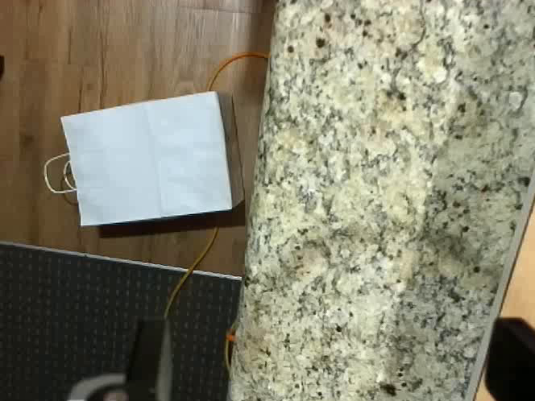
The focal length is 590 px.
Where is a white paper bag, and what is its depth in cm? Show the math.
Location: (152, 149)
Opposite edges: (145, 102), (161, 217)
Apparent size = √((161 − 145)² + (217 − 102)²) = 116 px
Physical size ≈ 22.8 cm
Distance from the camera = focal length × physical size / apparent size = 590 × 22.8 / 116 = 116.0 cm
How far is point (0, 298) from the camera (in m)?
1.438
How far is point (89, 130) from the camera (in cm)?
118.3
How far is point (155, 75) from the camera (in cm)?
124.6
